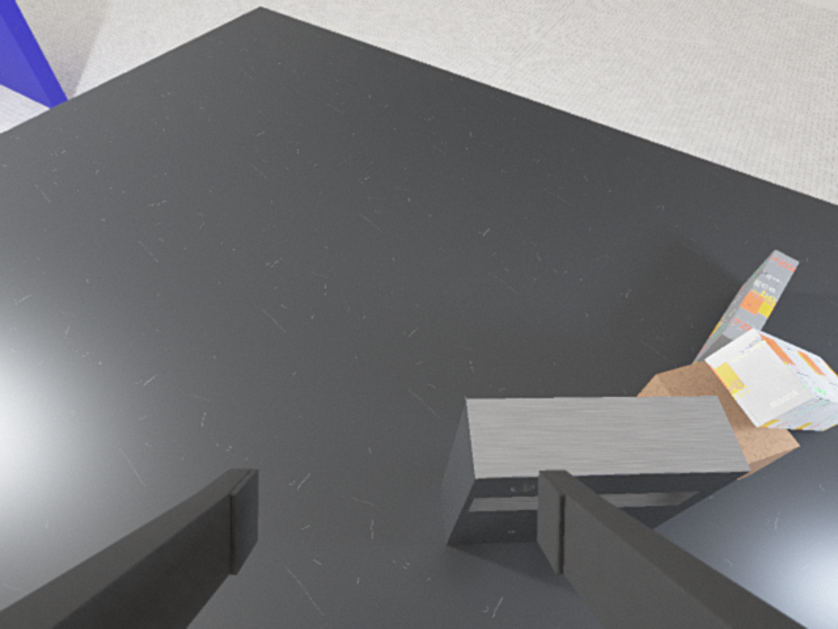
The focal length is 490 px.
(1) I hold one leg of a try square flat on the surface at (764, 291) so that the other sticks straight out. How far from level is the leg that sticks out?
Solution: About 90°.
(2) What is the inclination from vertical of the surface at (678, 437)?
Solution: About 90°.
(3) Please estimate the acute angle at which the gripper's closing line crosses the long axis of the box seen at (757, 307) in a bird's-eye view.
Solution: About 48°.
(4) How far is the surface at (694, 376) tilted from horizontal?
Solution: About 0°.
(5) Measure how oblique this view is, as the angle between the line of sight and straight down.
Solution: About 37°.
